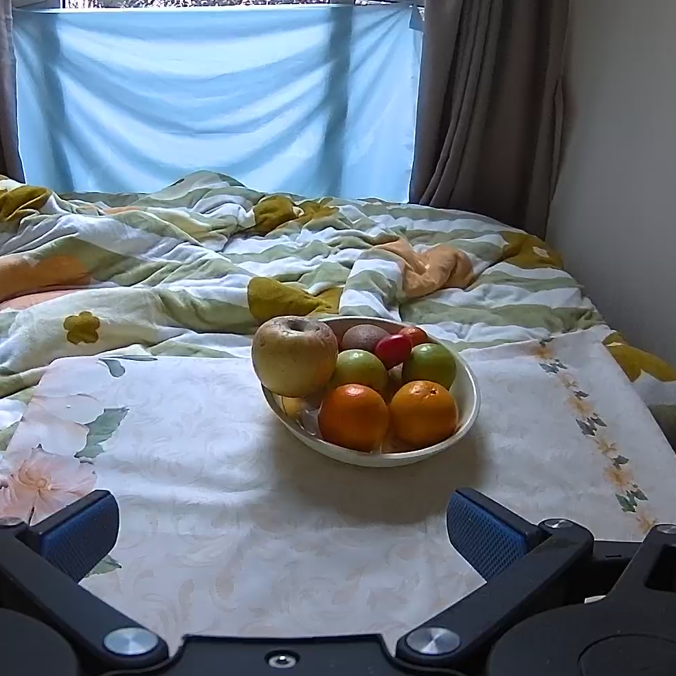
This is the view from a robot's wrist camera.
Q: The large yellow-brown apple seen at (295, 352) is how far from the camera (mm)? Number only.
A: 394
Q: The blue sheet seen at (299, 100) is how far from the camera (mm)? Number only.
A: 1424
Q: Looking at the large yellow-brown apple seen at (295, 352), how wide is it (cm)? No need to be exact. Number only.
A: 7
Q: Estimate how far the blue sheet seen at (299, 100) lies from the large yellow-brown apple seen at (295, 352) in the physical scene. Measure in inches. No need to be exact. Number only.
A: 52
